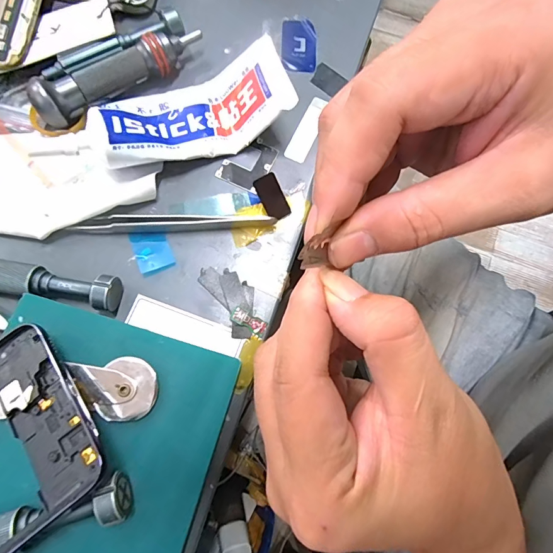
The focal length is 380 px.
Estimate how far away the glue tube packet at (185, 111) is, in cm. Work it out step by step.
Endpoints: (105, 159), (290, 79)
True span: about 10.9 cm
Span in the image = sqrt((290 - 105)^2 + (159 - 79)^2) = 202 px
Distance = focal length * true span / span in the image = 380 * 10.9 / 202 = 20.5 cm
